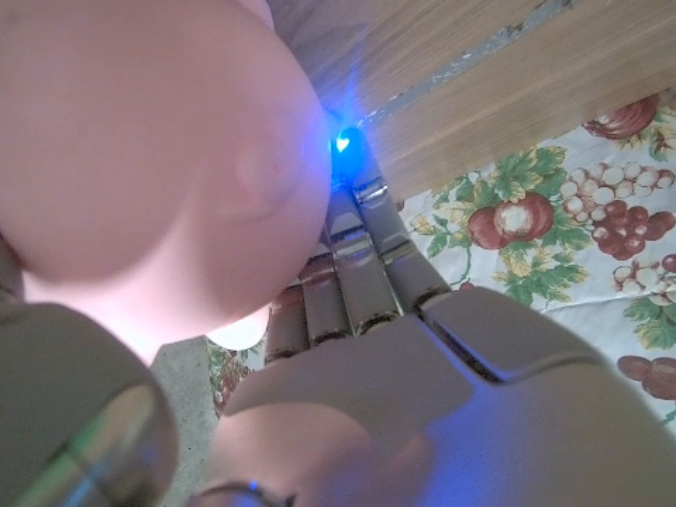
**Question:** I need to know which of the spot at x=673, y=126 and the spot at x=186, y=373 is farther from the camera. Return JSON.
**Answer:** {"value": "spot at x=186, y=373"}

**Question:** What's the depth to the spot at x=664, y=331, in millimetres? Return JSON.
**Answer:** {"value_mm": 348}

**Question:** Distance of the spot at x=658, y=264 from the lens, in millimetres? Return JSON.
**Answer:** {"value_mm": 351}

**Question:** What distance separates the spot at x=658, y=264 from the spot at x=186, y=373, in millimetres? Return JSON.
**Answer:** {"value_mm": 932}

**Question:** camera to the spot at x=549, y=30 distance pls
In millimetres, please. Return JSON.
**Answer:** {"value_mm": 205}

